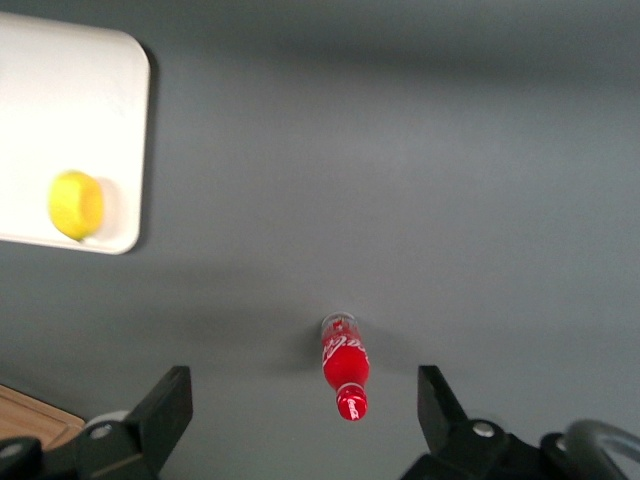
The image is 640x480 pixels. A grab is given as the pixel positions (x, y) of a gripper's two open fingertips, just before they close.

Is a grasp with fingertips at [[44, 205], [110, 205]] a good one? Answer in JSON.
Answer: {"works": true}

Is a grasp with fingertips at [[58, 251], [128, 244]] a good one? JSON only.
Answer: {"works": false, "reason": "misses"}

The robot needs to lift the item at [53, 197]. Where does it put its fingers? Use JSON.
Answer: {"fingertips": [[64, 169], [93, 241]]}

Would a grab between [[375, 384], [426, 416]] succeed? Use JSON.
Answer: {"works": false, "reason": "misses"}

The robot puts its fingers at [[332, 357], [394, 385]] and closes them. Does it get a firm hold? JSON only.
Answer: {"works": false, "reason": "misses"}

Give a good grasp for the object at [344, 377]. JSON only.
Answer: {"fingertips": [[320, 412], [371, 364]]}

